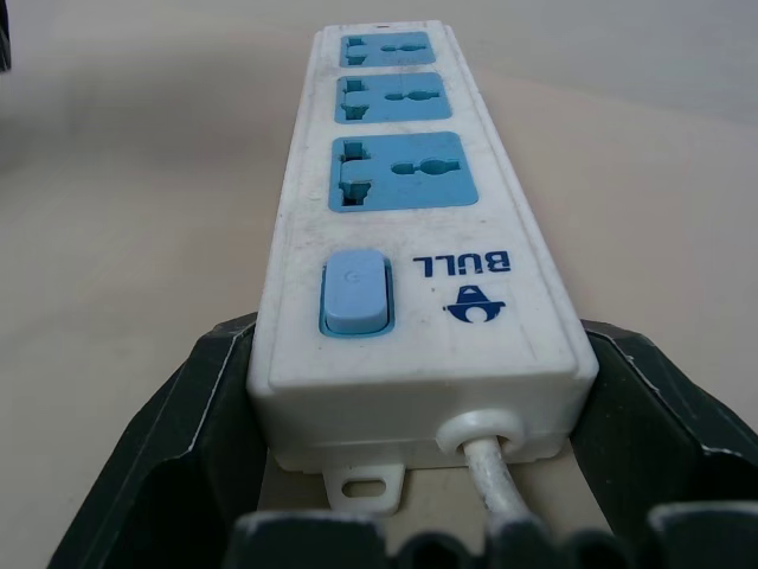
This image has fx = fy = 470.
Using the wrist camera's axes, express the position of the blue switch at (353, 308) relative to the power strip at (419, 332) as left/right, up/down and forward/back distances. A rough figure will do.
0.01 meters to the left, then 0.00 meters up, then 0.00 meters back
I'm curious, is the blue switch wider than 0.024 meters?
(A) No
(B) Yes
A
